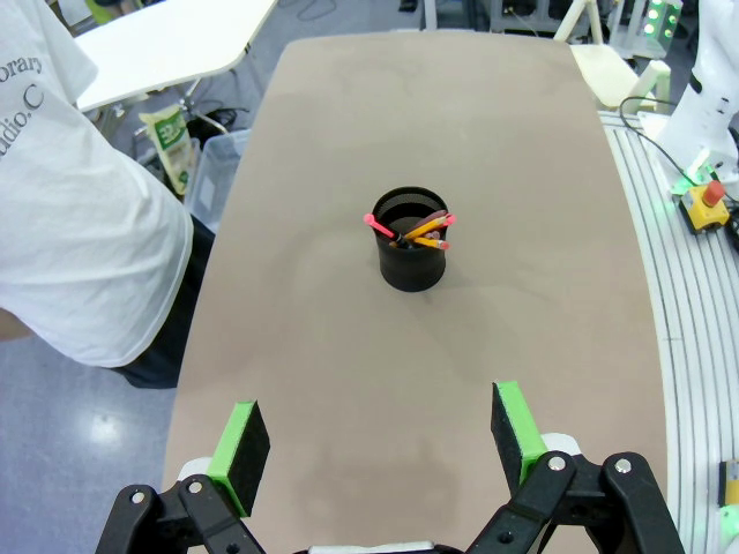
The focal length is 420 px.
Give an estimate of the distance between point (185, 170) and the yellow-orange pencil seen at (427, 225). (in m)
approx. 1.724 meters

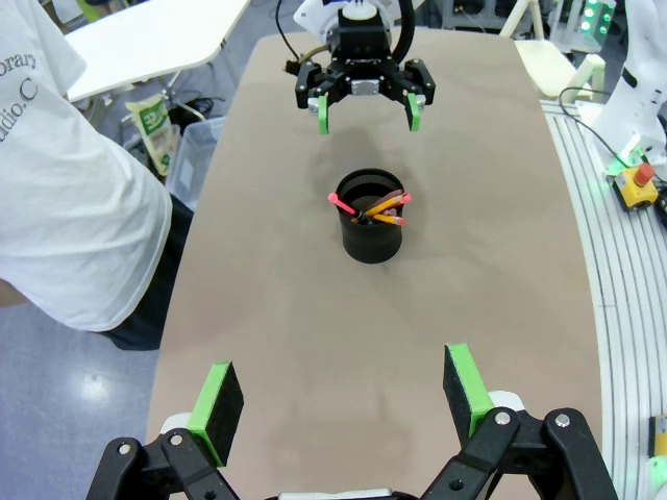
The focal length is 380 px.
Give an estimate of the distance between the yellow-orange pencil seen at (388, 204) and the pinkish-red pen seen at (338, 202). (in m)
approx. 0.056 meters

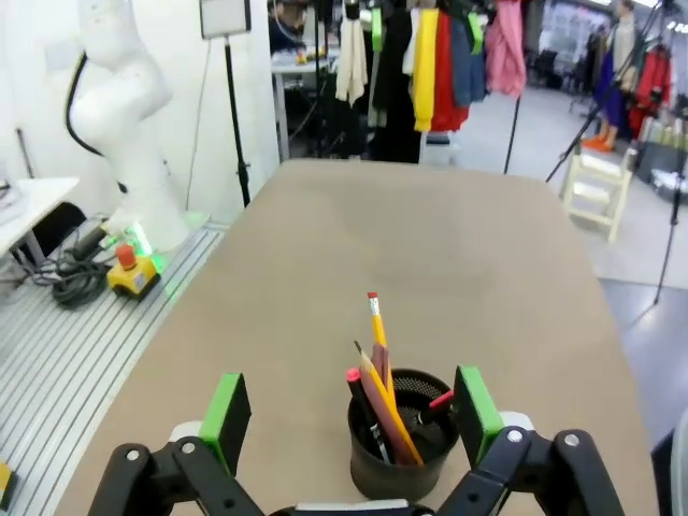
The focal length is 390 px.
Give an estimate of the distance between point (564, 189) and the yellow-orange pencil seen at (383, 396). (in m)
approx. 2.595 meters

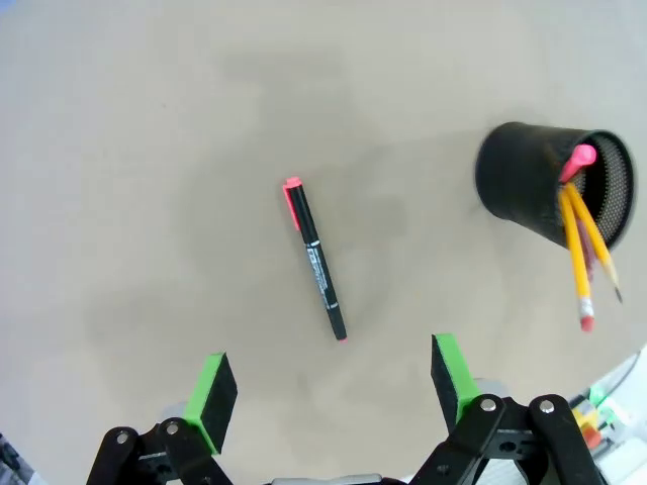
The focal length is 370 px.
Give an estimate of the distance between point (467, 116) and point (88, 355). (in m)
approx. 0.379 meters

